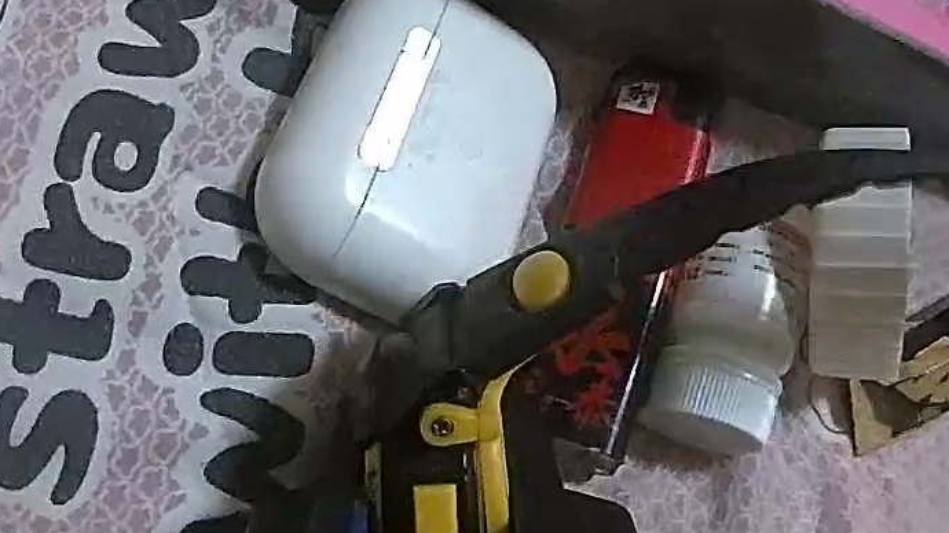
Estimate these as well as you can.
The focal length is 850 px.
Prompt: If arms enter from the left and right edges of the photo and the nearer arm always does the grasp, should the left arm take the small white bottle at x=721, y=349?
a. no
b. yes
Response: a. no

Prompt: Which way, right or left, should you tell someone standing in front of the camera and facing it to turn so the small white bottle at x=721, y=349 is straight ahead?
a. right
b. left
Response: b. left

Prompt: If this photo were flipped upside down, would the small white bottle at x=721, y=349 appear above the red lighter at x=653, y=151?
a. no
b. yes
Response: b. yes

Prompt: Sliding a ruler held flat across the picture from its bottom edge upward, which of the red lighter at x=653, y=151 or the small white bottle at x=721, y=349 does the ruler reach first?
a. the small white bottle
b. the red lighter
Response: a. the small white bottle

